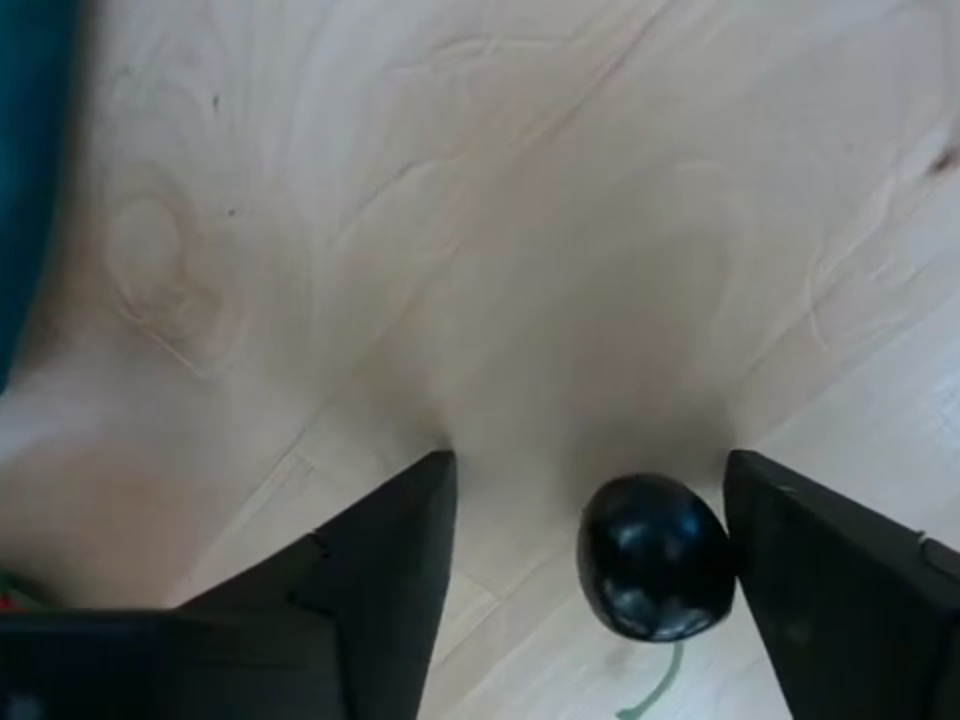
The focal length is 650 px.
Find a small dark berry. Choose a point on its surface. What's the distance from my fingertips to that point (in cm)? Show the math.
Where the fingertips would meet: pixel (574, 479), depth ≈ 11.0 cm
Small dark berry: pixel (659, 557), depth ≈ 9.2 cm
Forward = object depth - fingertip depth = 9.2 - 11.0 = -1.8 cm
Right of the fingertips ≈ 1.0 cm
Down from the fingertips ≈ 0.8 cm
Total distance = √(forward² + right² + down²) = √((-1.8)² + 1.0² + 0.8²) = 2.2 cm
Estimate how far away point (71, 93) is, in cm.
8.6
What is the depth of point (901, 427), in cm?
11.3
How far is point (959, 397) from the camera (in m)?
0.11
